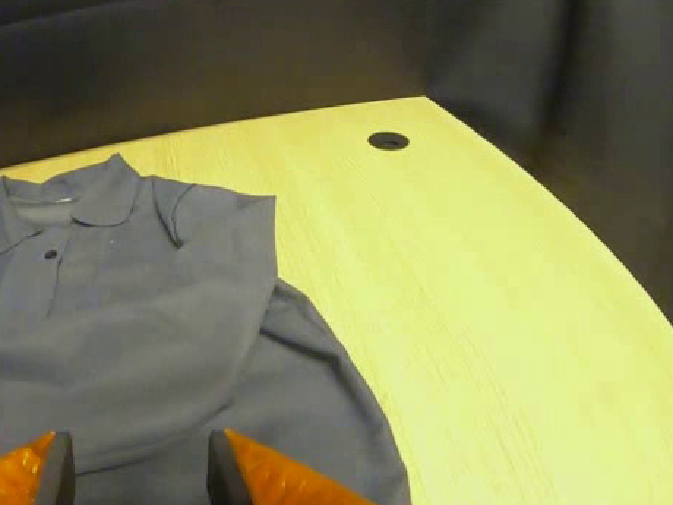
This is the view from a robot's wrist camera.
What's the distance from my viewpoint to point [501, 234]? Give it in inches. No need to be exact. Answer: 18 in or so.
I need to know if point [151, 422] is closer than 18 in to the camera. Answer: yep
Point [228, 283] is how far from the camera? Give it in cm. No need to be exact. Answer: 34 cm from the camera.
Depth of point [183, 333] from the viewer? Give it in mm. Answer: Estimated at 310 mm.
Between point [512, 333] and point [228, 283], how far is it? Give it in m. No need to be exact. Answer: Roughly 0.23 m.
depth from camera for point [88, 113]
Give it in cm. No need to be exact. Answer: It's about 54 cm away.
